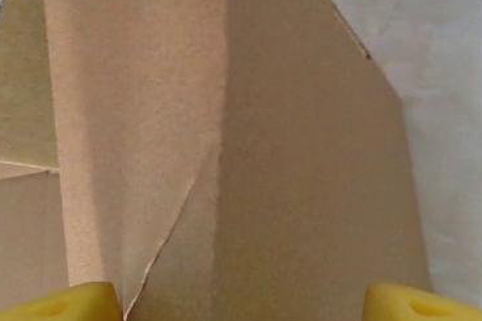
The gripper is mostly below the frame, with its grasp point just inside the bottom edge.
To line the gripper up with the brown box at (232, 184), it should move 0.1 cm left and 2.5 cm up.
